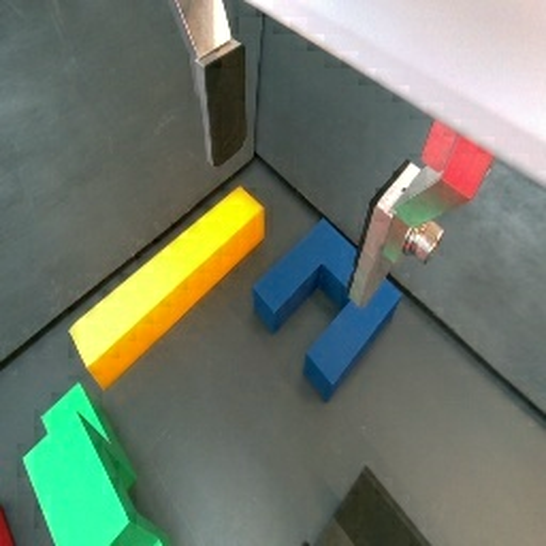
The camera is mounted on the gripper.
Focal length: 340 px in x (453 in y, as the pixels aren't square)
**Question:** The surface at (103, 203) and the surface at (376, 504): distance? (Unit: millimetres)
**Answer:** 321 mm

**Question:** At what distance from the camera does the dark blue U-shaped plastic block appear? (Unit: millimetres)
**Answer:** 291 mm

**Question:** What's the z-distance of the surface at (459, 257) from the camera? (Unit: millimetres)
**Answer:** 317 mm

